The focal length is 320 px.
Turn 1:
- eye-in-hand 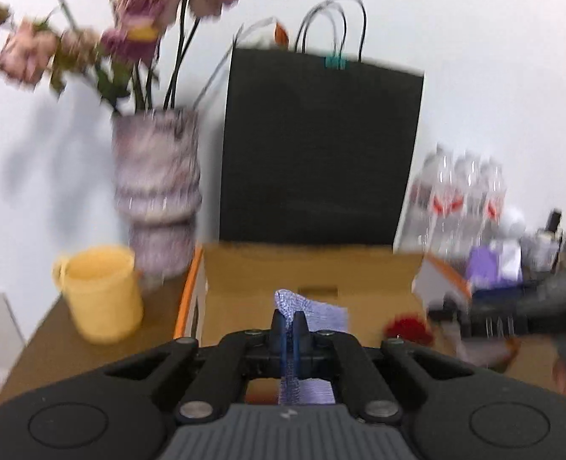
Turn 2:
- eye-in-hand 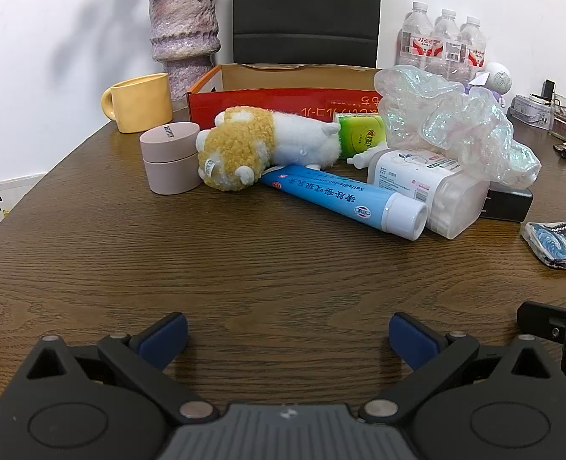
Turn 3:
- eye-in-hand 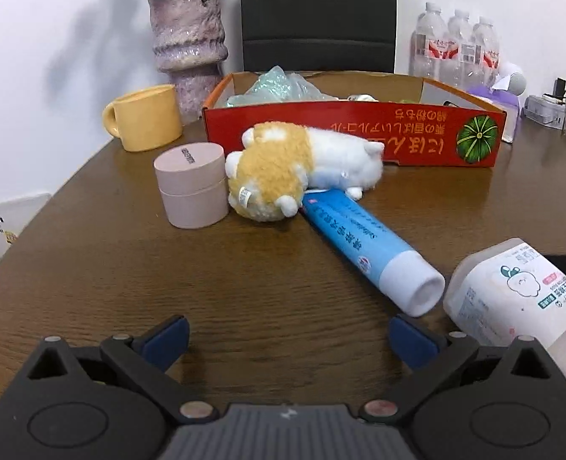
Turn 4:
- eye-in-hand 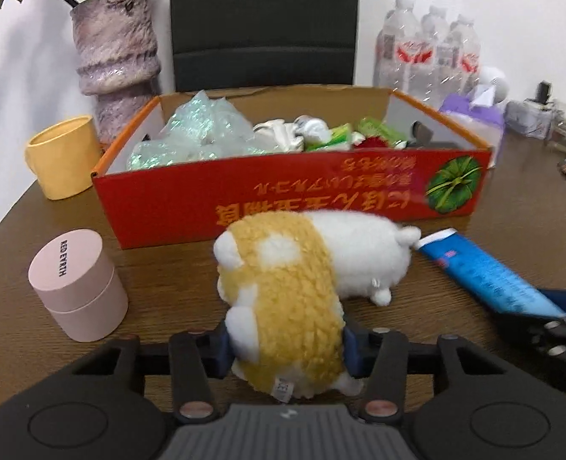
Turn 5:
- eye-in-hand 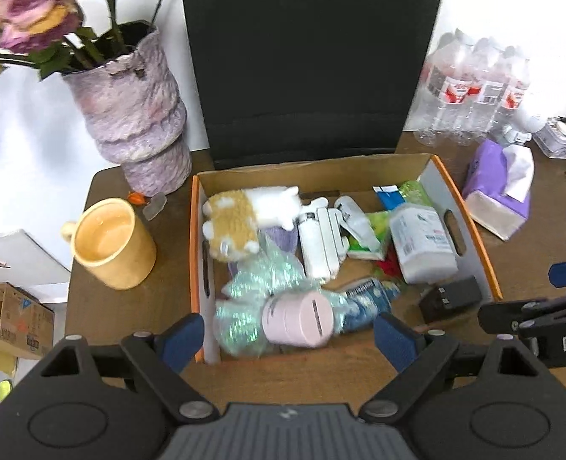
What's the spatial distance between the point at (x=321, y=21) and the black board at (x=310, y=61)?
Roughly 0.046 m in a straight line.
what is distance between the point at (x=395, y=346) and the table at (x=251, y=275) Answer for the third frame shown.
That's roughly 0.096 m.
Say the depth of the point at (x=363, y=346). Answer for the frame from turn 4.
Looks like 0.100 m.
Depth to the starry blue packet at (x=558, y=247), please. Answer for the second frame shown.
Approximately 0.183 m.
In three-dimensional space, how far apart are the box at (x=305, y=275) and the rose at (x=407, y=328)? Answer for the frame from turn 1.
Just about 0.151 m.
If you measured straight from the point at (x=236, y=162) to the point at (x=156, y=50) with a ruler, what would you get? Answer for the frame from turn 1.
About 0.168 m, straight-line.
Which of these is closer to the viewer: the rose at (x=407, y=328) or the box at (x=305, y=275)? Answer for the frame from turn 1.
The rose is closer.
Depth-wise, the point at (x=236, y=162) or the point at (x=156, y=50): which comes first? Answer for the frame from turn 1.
The point at (x=156, y=50) is closer.
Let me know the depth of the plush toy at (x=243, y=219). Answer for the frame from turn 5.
0.328 m.
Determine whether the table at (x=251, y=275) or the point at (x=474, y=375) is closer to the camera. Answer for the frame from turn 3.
The point at (x=474, y=375), by the look of it.
